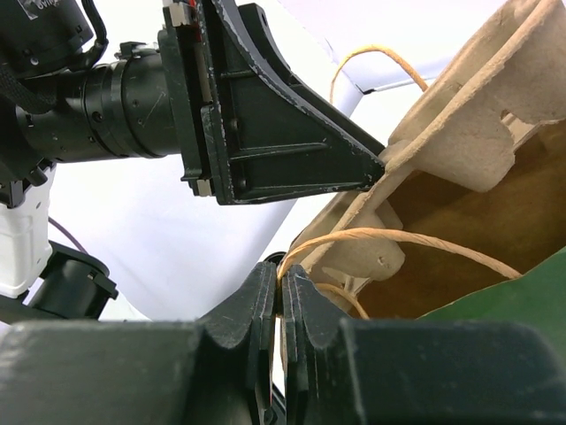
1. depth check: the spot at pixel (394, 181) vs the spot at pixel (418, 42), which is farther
the spot at pixel (418, 42)
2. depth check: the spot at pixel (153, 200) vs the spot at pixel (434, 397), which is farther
the spot at pixel (153, 200)
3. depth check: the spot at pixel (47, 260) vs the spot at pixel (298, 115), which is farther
the spot at pixel (47, 260)
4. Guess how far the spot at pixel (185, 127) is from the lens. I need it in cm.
16.4 centimetres
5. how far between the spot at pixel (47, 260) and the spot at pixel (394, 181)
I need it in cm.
40.8 centimetres
